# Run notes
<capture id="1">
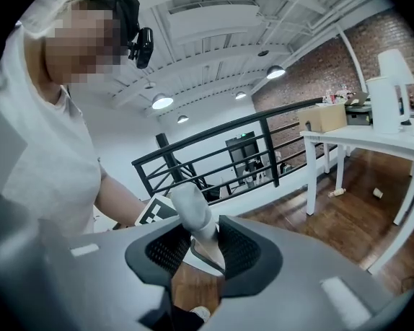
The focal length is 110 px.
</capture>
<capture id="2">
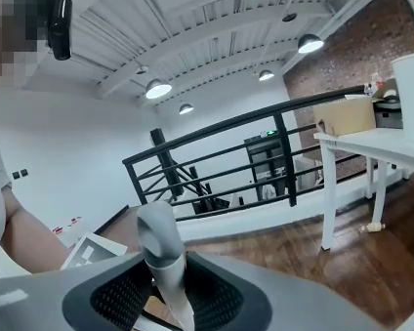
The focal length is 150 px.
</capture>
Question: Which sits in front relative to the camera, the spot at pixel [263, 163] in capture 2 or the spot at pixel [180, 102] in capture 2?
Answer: the spot at pixel [263, 163] in capture 2

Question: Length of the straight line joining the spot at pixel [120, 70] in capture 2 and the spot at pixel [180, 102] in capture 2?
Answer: 3.50 metres

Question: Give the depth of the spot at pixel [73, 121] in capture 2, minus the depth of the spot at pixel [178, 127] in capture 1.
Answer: -3.78 metres

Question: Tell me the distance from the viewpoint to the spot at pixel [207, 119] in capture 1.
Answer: 5.73 metres

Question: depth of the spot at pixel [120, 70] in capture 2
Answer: 2.56 metres

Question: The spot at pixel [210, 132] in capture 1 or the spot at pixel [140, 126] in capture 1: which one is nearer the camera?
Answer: the spot at pixel [210, 132] in capture 1

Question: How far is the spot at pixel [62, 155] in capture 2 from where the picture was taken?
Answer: 1.61 metres

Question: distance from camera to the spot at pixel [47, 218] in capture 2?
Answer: 1.13 metres

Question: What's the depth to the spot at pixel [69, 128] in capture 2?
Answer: 1.80 metres

